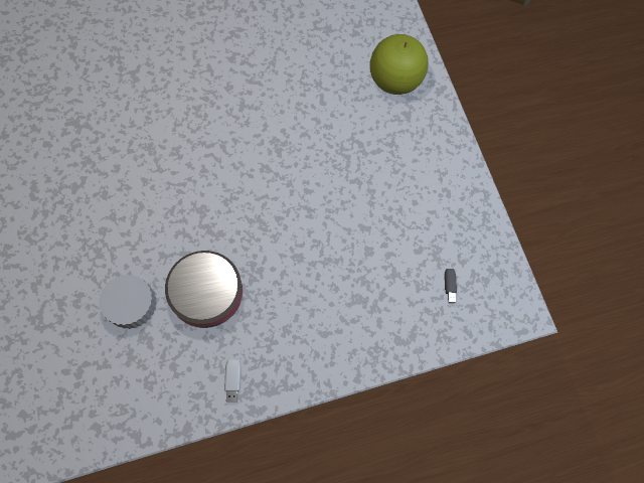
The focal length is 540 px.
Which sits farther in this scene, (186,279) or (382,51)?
(382,51)

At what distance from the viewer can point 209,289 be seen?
0.602 meters

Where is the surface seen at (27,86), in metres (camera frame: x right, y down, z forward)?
(-0.387, -0.204, 0.708)

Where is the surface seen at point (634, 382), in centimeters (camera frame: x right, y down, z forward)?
(84.9, 38.4, 146.2)

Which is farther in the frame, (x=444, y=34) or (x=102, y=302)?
(x=444, y=34)

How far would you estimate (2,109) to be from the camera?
69.4 cm

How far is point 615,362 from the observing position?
147.6 centimetres

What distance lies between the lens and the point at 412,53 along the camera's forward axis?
26.99 inches

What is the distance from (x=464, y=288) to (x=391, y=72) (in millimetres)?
288

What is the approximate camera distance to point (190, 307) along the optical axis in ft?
1.947

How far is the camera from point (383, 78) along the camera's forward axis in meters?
0.701

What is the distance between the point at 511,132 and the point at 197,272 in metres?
1.368

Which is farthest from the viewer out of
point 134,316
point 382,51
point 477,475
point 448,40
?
point 448,40

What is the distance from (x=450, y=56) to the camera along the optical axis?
1.773m

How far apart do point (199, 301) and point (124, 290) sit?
8.8cm

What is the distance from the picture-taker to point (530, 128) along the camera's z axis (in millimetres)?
1706

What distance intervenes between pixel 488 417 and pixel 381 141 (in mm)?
970
